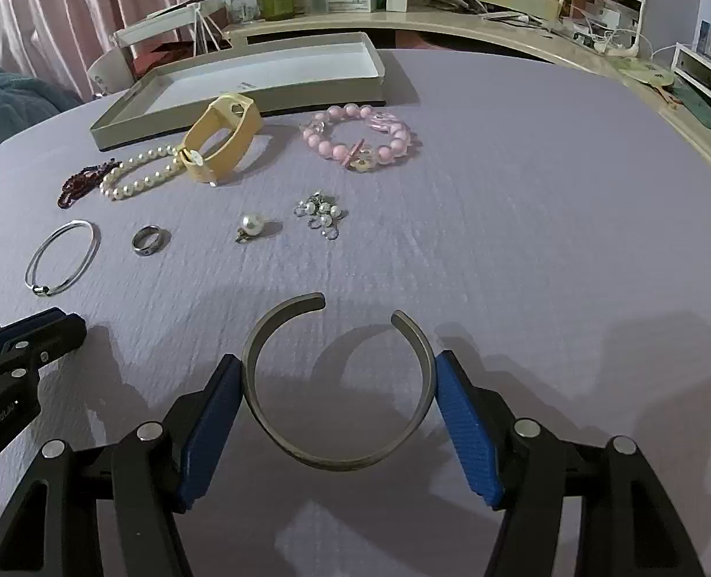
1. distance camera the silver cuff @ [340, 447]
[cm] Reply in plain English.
Roughly 12.7 cm from the viewpoint.
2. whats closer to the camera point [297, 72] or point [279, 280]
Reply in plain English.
Point [279, 280] is nearer the lens.
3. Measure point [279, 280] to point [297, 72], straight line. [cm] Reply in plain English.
30.1 cm or so.
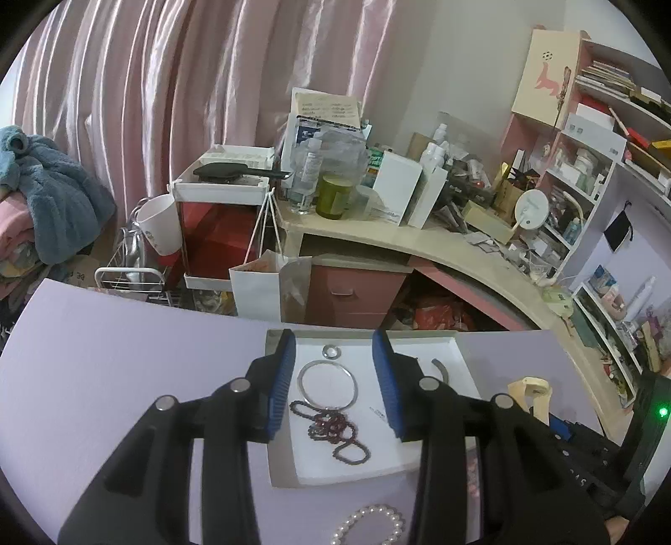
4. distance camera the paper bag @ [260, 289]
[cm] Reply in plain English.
Roughly 55.8 cm from the viewpoint.
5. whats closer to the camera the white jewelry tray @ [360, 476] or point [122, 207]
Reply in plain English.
The white jewelry tray @ [360, 476] is nearer the lens.
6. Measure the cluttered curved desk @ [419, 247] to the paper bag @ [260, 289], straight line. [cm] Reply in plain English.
42.1 cm or so.
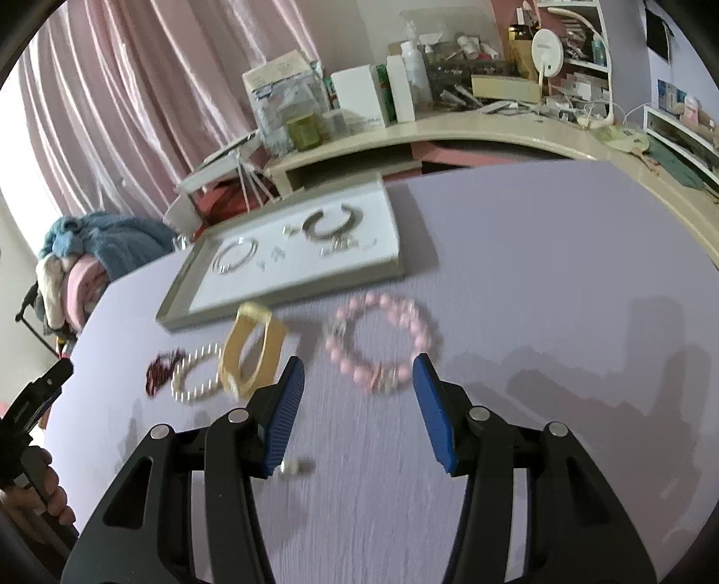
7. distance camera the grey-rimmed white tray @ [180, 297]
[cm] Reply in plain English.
Roughly 32.1 cm from the viewpoint.
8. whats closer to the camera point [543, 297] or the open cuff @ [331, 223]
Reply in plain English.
Point [543, 297] is nearer the lens.
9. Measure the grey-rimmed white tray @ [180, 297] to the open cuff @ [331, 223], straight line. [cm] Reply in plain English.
22.9 cm or so.
